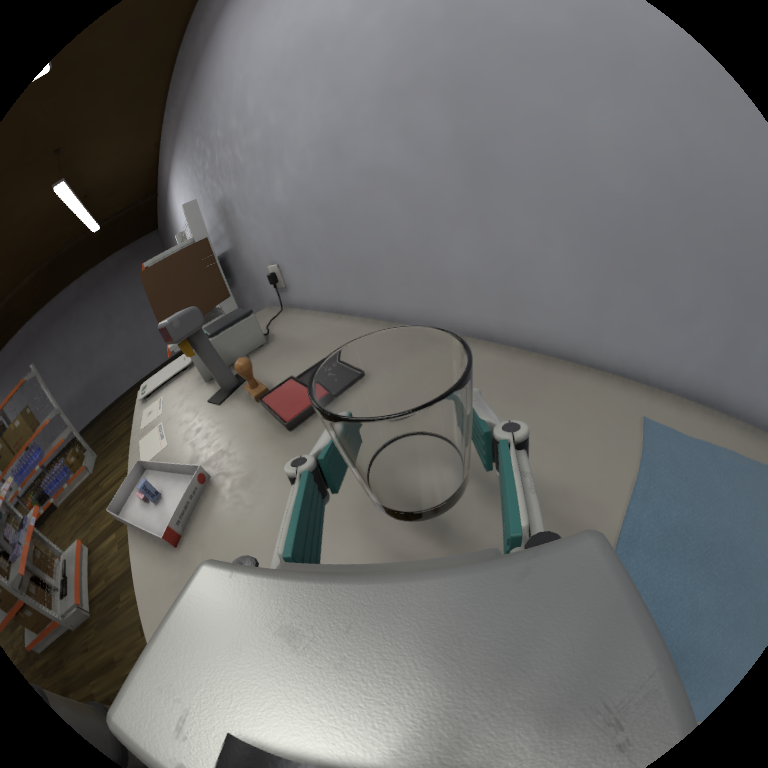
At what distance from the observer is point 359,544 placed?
216mm

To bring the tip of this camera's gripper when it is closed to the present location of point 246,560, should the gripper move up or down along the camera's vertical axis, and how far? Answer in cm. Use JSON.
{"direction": "down", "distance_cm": 1.8}

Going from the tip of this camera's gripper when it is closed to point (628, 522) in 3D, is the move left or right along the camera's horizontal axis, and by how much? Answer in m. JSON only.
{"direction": "right", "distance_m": 0.192}

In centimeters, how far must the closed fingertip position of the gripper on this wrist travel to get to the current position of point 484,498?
11.8

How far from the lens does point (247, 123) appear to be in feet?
1.535

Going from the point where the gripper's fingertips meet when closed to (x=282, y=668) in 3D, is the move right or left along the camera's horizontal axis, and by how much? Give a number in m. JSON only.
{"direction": "left", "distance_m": 0.030}

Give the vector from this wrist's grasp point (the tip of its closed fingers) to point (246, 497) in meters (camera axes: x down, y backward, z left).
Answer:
(0.105, -0.113, 0.175)

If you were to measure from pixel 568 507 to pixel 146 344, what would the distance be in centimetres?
592.6

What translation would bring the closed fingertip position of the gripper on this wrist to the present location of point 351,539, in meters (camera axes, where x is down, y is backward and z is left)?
(0.110, -0.052, 0.043)

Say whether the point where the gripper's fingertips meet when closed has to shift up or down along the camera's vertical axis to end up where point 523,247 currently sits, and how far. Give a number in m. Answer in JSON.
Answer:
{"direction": "up", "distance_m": 0.204}

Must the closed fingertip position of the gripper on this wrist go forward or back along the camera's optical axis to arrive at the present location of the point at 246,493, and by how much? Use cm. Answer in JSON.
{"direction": "forward", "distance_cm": 11.8}

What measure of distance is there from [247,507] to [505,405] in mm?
321

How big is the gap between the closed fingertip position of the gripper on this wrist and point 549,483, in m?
0.156

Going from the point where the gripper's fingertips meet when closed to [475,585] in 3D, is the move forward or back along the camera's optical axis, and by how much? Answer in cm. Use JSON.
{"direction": "back", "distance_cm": 13.2}

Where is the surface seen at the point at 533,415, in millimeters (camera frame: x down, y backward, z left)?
(35, -283, -168)

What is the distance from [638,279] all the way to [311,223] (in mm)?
636

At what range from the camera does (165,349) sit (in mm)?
4165

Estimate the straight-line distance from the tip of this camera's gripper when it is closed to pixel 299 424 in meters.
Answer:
0.240

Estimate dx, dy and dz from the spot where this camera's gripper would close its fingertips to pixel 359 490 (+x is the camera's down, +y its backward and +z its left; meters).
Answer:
(0.078, -0.095, 0.038)

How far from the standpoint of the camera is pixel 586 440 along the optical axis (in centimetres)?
23.3
